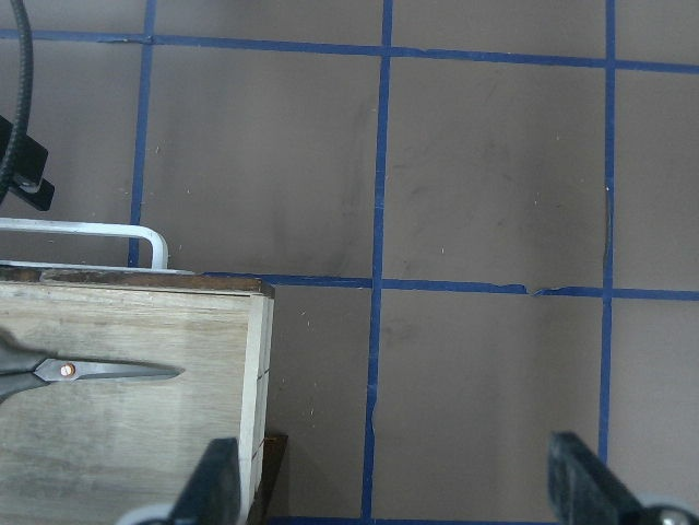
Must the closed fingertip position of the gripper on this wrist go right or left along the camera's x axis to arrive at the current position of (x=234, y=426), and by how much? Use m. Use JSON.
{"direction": "left", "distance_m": 0.099}

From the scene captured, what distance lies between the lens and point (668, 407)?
51.7 centimetres

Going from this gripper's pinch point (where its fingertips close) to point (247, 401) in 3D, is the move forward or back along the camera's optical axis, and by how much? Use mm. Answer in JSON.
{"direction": "forward", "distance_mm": 173}

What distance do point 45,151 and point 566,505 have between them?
1.355 ft

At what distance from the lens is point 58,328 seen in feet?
1.252

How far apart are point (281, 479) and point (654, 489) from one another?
37.9cm

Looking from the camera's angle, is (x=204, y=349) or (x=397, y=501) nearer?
(x=204, y=349)

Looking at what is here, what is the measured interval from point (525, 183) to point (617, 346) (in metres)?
0.191

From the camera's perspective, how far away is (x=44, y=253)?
50.1 cm

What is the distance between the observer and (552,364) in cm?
51.4

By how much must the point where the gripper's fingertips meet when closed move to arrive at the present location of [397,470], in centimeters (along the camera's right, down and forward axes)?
(3.4, 14.8, 34.5)

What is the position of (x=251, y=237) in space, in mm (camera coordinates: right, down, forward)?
(-100, -26, 509)

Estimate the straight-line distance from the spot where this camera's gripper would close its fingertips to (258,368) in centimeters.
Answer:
19.3

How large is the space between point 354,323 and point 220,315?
16.4cm

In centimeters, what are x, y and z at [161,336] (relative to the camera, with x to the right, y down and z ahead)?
(-14.3, 5.5, 38.3)

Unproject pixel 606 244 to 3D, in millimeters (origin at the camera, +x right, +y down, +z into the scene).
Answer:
(263, -20, 521)

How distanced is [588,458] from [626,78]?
1.712 ft

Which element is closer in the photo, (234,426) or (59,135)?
(234,426)

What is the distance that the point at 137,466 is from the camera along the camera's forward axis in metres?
0.373

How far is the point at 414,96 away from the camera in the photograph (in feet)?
1.705

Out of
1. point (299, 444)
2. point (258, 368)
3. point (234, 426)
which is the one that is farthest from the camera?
point (299, 444)

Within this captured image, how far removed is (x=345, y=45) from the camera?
1.701 feet

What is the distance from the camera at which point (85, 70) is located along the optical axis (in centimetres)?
50.9

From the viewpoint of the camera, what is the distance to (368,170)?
51.5 cm

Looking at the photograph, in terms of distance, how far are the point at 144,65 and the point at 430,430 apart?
1.532 ft

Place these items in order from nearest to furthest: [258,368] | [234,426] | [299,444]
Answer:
[258,368]
[234,426]
[299,444]

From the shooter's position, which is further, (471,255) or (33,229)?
(471,255)
